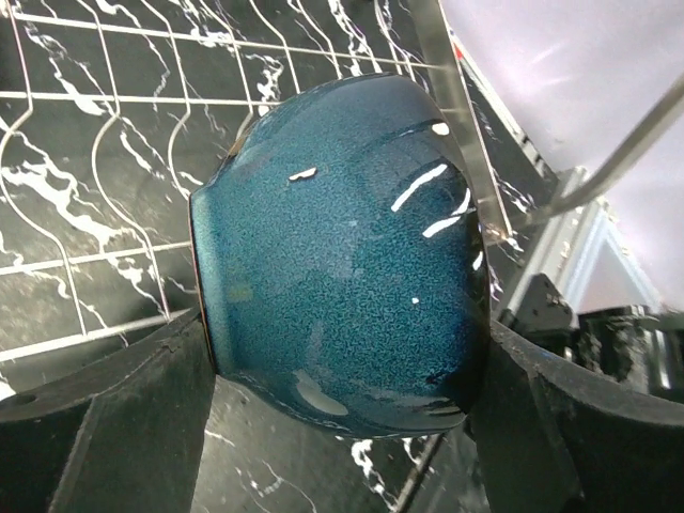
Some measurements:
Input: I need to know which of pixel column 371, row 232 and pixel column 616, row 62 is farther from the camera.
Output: Pixel column 616, row 62
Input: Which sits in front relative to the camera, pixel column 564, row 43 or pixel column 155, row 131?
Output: Pixel column 155, row 131
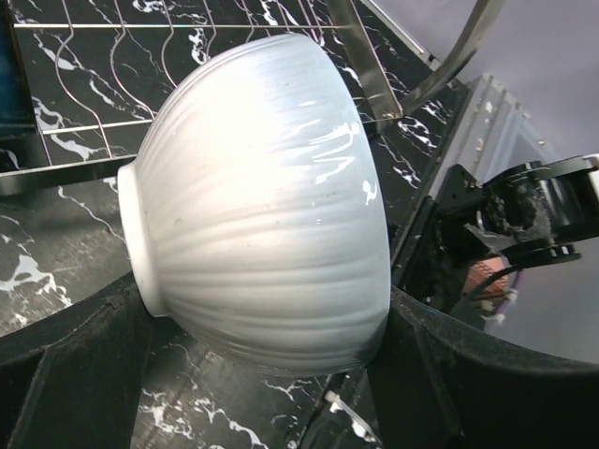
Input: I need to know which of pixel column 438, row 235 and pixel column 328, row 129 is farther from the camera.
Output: Pixel column 438, row 235
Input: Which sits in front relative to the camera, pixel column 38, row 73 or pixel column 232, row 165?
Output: Pixel column 232, row 165
